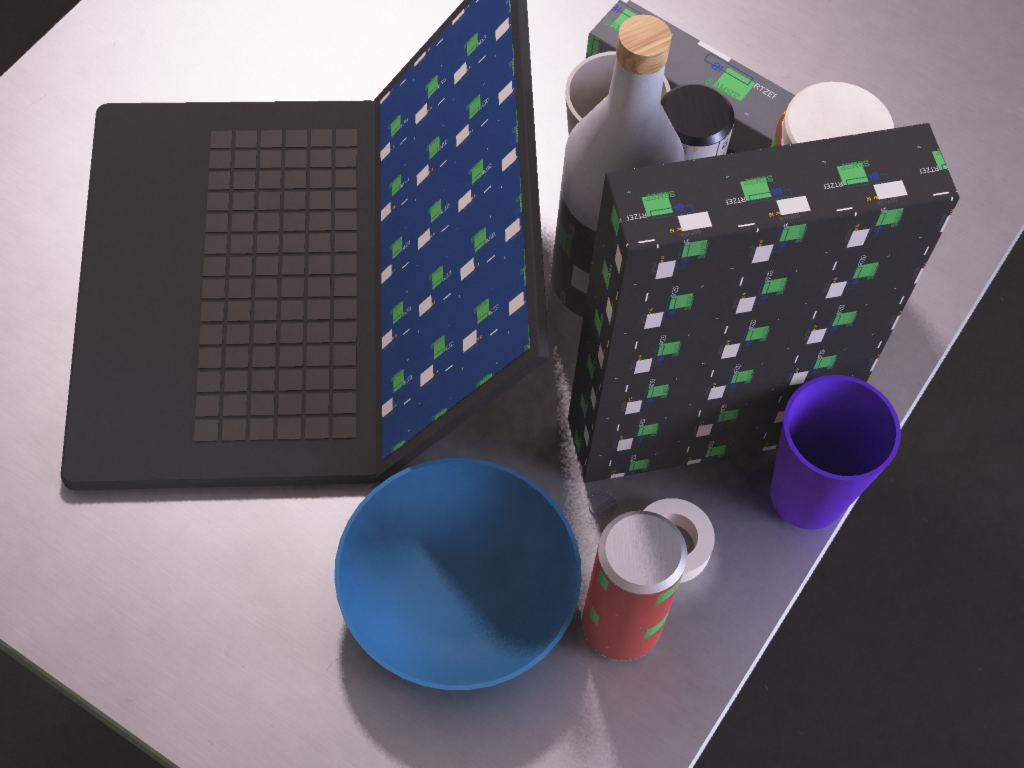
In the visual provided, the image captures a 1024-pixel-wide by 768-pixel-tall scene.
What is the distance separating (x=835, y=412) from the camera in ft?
3.458

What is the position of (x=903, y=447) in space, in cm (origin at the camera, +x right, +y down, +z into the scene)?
(49.2, 8.0, 199.1)

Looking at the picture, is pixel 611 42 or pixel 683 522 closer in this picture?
pixel 683 522

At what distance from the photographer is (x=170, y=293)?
114.4cm

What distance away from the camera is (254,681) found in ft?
3.363

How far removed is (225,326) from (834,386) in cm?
42.9

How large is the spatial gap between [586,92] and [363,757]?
506mm

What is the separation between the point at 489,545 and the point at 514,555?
1.9 centimetres

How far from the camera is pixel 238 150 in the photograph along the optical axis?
47.41 inches

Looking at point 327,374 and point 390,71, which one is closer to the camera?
point 327,374

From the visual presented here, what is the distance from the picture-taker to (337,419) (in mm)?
1100

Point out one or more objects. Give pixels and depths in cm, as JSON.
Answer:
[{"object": "cup", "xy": [834, 443], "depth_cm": 108.2}, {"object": "bowl", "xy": [457, 574], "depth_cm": 106.0}]

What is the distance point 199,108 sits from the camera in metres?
1.221

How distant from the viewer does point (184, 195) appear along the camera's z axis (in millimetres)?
1183

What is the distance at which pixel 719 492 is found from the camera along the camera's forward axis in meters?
1.100

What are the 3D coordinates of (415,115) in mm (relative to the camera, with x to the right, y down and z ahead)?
(-71, -197, 1160)

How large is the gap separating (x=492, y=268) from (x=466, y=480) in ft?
0.496

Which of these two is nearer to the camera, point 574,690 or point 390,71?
point 574,690
